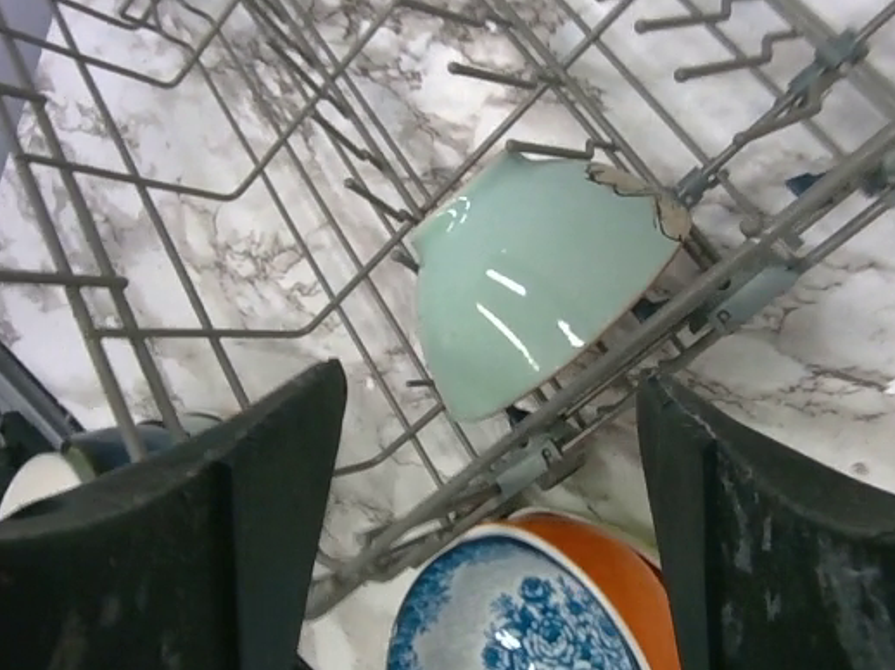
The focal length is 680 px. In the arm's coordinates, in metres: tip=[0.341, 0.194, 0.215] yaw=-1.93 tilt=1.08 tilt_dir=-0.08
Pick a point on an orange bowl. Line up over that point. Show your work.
Orange bowl: at (621, 574)
Spot straight below the gripper: (694, 388)
Error right in the picture ≈ -0.012 m
Error up in the picture ≈ -0.068 m
Picture right, in the arm's axes = (cos(yaw), sin(yaw)) = (cos(-1.93), sin(-1.93)) = (-0.352, -0.936)
Picture up, in the arm's axes = (-sin(yaw), cos(yaw)) = (0.936, -0.352)
Move = error right × picture right + error up × picture up = -0.012 × (-0.352, -0.936) + (-0.068) × (0.936, -0.352) = (-0.059, 0.035) m
New position = tip + move = (0.341, 0.194) + (-0.059, 0.035) = (0.282, 0.229) m
Length of the move = √((-0.059)² + 0.035²) = 0.069 m
Lined up already (within 0.02 m)? 0.069 ≥ 0.02, so no
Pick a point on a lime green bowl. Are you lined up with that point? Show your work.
Lime green bowl: at (545, 251)
Spot straight below the gripper: (694, 388)
Error right in the picture ≈ -0.013 m
Error up in the picture ≈ 0.043 m
Picture right, in the arm's axes = (cos(yaw), sin(yaw)) = (cos(-1.93), sin(-1.93)) = (-0.352, -0.936)
Picture up, in the arm's axes = (-sin(yaw), cos(yaw)) = (0.936, -0.352)
Move = error right × picture right + error up × picture up = -0.013 × (-0.352, -0.936) + 0.043 × (0.936, -0.352) = (0.045, -0.003) m
New position = tip + move = (0.341, 0.194) + (0.045, -0.003) = (0.386, 0.191) m
Length of the move = √(0.045² + (-0.003)²) = 0.045 m
Lined up (within 0.02 m)? 0.045 ≥ 0.02, so no
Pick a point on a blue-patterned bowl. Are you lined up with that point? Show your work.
Blue-patterned bowl: at (498, 625)
Spot straight below the gripper: (694, 388)
Error right in the picture ≈ -0.081 m
Error up in the picture ≈ -0.105 m
Picture right, in the arm's axes = (cos(yaw), sin(yaw)) = (cos(-1.93), sin(-1.93)) = (-0.352, -0.936)
Picture up, in the arm's axes = (-sin(yaw), cos(yaw)) = (0.936, -0.352)
Move = error right × picture right + error up × picture up = -0.081 × (-0.352, -0.936) + (-0.105) × (0.936, -0.352) = (-0.070, 0.113) m
New position = tip + move = (0.341, 0.194) + (-0.070, 0.113) = (0.271, 0.307) m
Length of the move = √((-0.070)² + 0.113²) = 0.133 m
Lined up (within 0.02 m)? 0.133 ≥ 0.02, so no
